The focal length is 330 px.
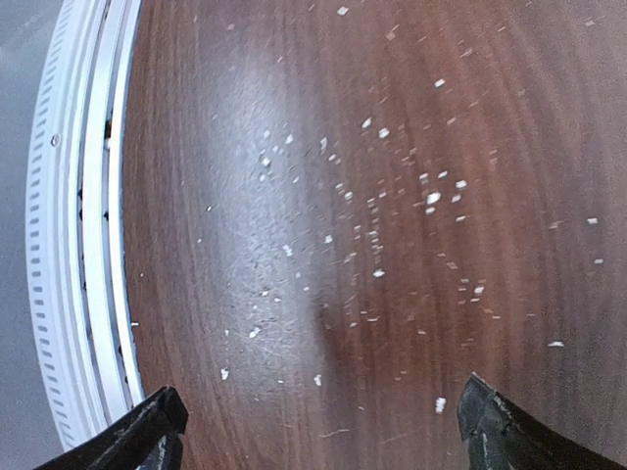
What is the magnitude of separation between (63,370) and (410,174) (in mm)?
286

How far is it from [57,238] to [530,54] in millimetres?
340

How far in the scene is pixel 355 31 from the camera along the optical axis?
16.2 cm

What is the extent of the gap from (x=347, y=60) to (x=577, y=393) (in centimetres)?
22.3

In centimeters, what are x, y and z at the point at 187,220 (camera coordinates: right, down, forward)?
(-7.3, -0.7, 17.7)

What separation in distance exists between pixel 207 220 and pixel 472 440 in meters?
0.160

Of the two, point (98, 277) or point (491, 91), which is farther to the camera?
point (98, 277)

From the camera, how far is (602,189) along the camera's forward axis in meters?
0.131

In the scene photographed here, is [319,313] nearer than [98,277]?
Yes

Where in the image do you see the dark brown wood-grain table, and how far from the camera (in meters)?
[293, 195], 0.165 meters

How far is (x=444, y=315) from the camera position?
0.483ft

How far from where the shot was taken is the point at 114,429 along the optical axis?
0.206 ft

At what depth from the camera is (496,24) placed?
0.146 meters

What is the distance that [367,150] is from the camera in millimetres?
158

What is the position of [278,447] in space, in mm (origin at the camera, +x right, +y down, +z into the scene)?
(-22, 122, 160)

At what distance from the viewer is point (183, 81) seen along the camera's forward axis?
0.184m

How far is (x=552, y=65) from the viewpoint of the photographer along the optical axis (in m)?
0.138
